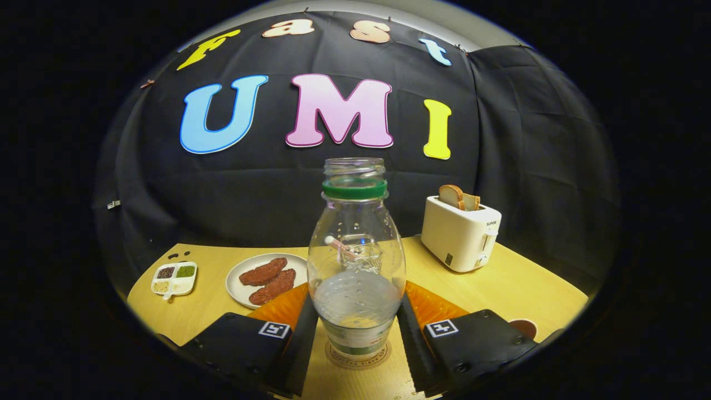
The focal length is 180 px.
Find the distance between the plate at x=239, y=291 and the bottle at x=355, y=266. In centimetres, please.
33.4 centimeters
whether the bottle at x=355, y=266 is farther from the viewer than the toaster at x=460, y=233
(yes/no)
no
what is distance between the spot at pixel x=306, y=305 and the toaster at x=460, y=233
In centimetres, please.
35.4 centimeters
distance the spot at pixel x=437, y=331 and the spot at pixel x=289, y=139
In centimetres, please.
56.9 centimeters
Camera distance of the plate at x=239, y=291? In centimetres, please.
26.4 centimeters
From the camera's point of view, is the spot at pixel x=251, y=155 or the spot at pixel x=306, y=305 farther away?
the spot at pixel x=251, y=155
